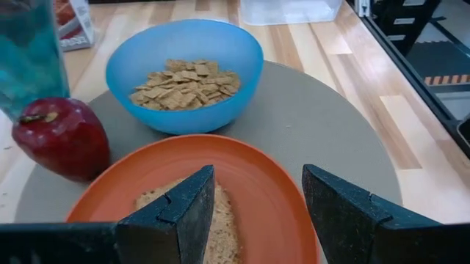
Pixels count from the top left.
Per the wrist feed, pointing the jaws at the blue bowl located at <183, 73> needs a move up.
To be in line with the blue bowl located at <183, 73>, the fingertips should slide 3.1 inches left.
For the fingers to line up with the toast slice located at <219, 227>, the hand should shift 1.0 inches left.
The TCP, moving up or down in the tool frame to center on the toast slice located at <219, 227>, needs to go 3.2 inches down.
Ignoring sideways offset, the toast slice located at <219, 227> is ahead of the fingertips along the approach axis by 2.3 inches.
